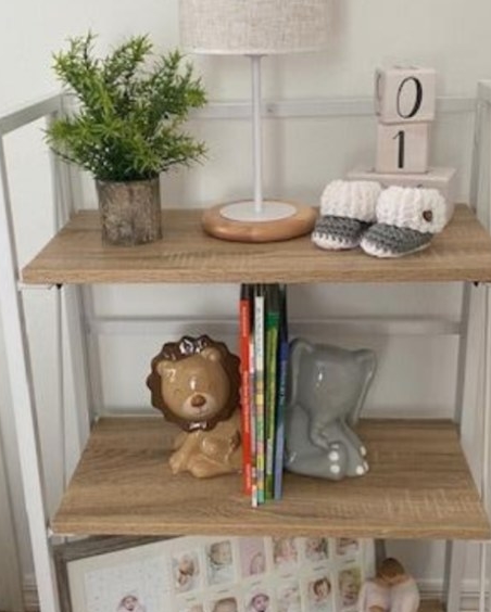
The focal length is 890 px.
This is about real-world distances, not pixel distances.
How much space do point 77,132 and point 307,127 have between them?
0.42m

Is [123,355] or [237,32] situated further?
[123,355]

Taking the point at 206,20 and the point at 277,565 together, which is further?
the point at 277,565

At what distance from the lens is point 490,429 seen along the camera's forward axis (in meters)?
1.54

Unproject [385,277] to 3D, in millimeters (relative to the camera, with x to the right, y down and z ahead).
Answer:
(165, -34, 1057)

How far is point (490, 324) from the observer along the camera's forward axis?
4.55ft

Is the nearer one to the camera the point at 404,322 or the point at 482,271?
the point at 482,271

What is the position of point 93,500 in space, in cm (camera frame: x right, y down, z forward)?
(-21, 28, 125)

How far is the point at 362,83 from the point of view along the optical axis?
137cm

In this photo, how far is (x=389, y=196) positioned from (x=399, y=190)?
0.05 feet

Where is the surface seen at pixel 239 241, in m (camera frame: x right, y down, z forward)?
(-0.01, -0.09, 1.18)

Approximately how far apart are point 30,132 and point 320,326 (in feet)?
1.85

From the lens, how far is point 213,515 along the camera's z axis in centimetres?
121

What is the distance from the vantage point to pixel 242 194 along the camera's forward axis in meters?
1.43

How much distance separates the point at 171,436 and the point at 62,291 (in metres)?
0.30

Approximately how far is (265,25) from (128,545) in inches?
31.1

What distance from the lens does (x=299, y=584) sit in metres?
1.44

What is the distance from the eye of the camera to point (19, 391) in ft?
3.75

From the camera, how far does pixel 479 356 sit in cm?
146

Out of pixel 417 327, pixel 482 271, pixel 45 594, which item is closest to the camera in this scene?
pixel 482 271

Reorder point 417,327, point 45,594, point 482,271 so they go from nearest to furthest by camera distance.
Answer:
1. point 482,271
2. point 45,594
3. point 417,327

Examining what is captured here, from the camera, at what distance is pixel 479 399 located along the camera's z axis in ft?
4.85

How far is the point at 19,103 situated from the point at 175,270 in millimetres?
512
